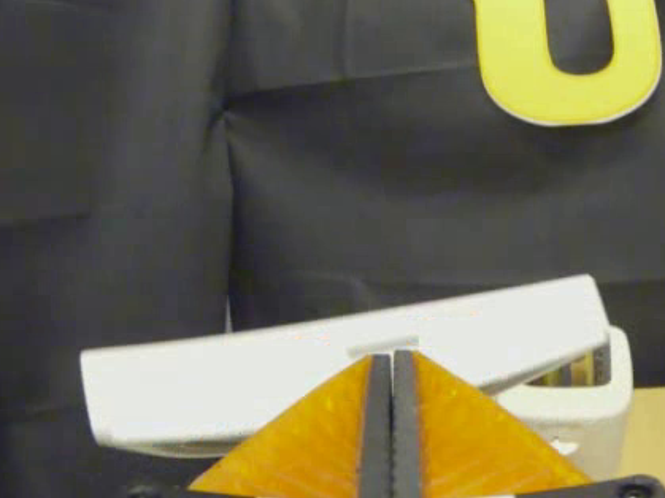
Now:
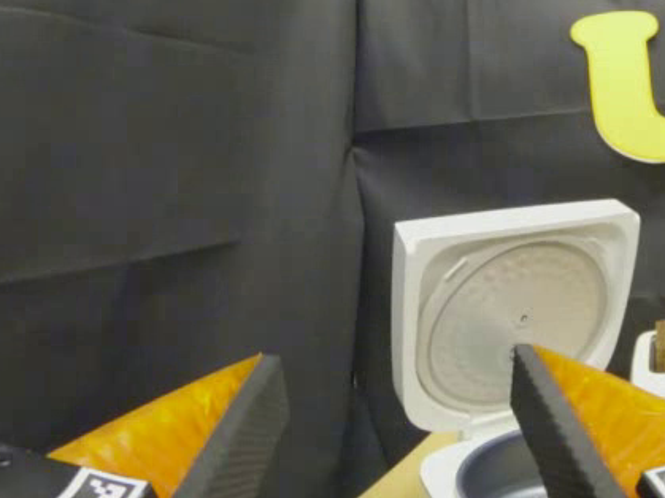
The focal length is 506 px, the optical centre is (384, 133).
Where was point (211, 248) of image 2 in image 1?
[57, 219]
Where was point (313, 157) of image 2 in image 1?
[179, 123]
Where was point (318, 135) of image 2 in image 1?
[186, 99]
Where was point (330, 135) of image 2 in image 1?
[197, 98]
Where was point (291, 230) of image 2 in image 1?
[151, 202]
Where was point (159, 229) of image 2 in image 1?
out of view
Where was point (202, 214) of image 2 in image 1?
[46, 182]
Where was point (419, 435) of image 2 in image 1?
hidden
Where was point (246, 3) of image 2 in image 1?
out of view
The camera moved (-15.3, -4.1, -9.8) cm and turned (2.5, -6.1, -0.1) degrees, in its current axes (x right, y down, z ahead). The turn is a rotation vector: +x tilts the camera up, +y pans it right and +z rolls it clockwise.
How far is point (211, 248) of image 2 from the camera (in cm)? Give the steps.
Same point in image 1: (57, 219)
Lens distortion: too large to triangulate
Depth by eye ≈ 84.3 cm
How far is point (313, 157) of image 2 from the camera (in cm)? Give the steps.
Same point in image 1: (179, 123)
Lens distortion: too large to triangulate
Depth by eye ≈ 110.3 cm
